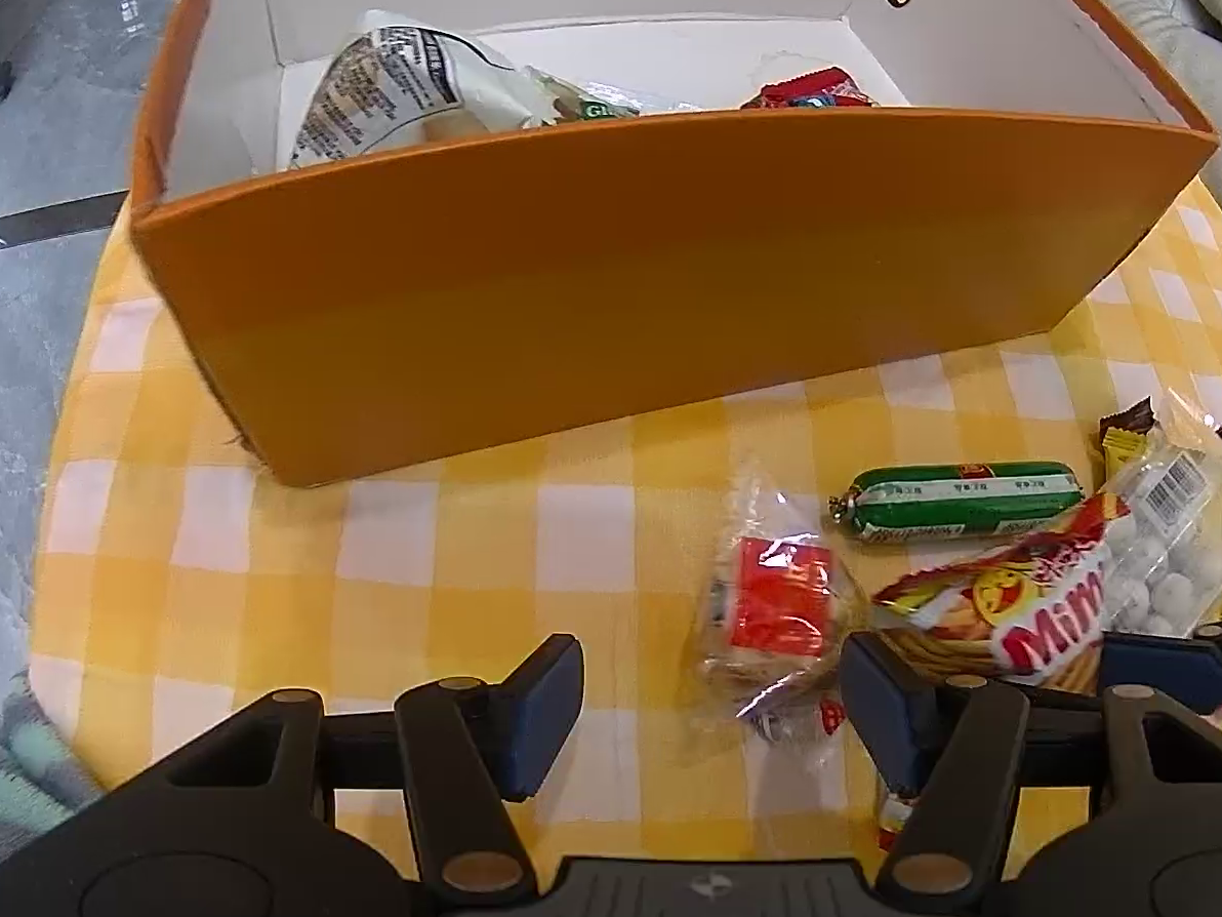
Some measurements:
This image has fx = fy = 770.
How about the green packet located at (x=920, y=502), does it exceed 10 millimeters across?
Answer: yes
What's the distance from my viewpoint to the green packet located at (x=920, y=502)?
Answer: 22 centimeters
